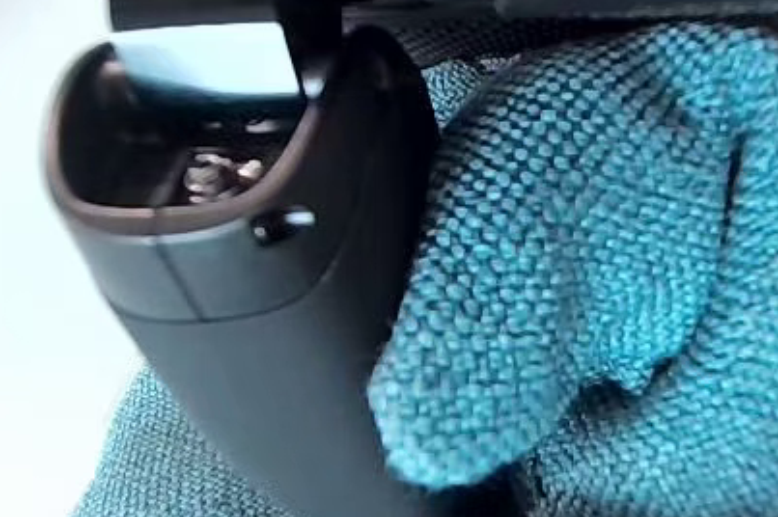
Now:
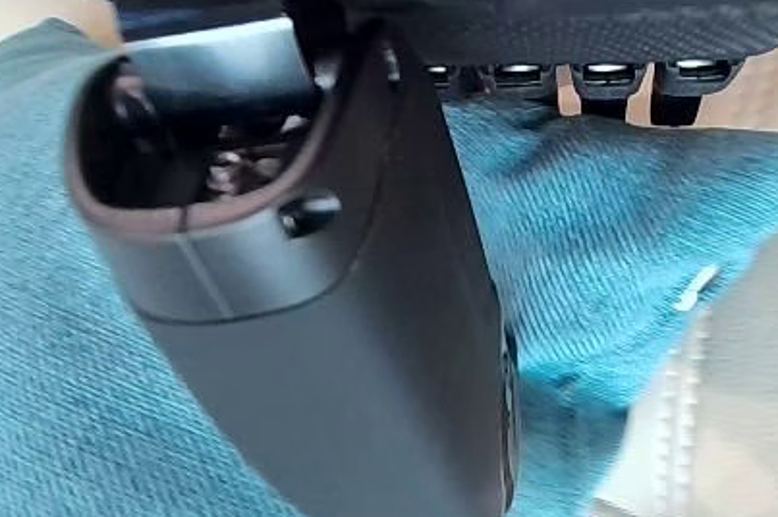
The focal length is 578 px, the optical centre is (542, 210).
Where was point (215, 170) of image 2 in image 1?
on the gripper
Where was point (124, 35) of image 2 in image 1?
on the gripper
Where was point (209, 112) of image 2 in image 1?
on the gripper
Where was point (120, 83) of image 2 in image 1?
on the gripper
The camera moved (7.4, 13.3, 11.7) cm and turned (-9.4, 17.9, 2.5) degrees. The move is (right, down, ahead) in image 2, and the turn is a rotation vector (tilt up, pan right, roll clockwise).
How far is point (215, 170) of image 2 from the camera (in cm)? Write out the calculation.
In image 1: it moves with the camera, so can't triangulate
Depth by eye: about 5.2 cm
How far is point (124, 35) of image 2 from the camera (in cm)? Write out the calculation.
In image 1: it moves with the camera, so can't triangulate
Depth by eye: about 5.1 cm
